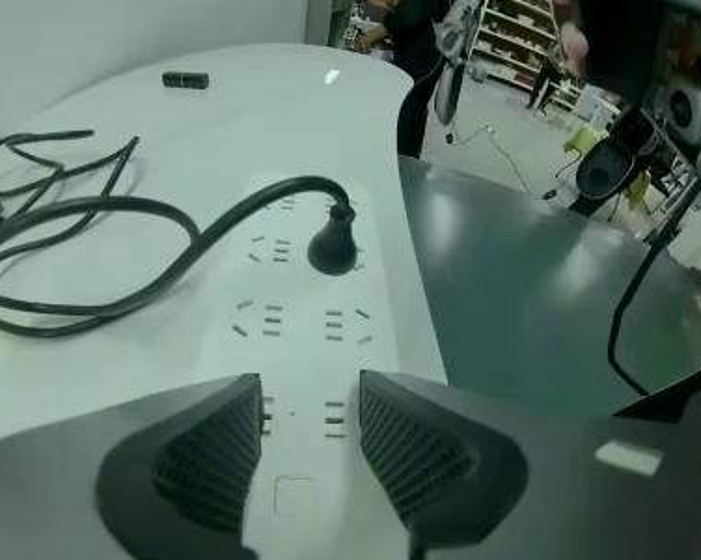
the spot at pixel column 54, row 200 distance to camera: 162 millimeters
dist the spot at pixel column 69, row 252 to the spot at pixel column 166, row 353: 116 millimeters
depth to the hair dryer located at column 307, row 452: not found
power strip (x, y): column 306, row 322
